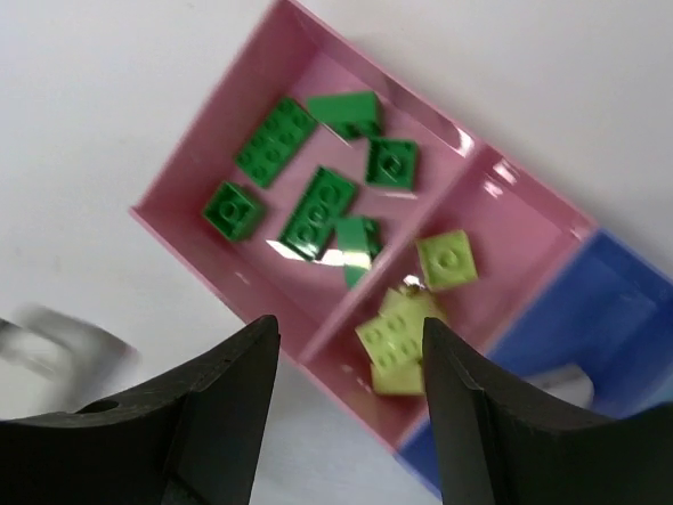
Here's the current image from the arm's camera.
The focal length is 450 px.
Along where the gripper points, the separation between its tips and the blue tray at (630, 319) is 7.9 centimetres.
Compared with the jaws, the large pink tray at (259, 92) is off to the left.
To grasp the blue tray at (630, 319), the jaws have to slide right.
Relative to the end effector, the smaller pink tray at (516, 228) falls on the right.
